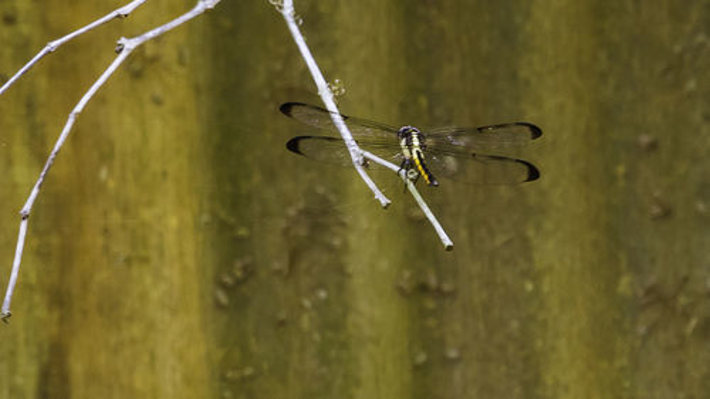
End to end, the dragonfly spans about 0.086 meters.
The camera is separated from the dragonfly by 0.431 meters.
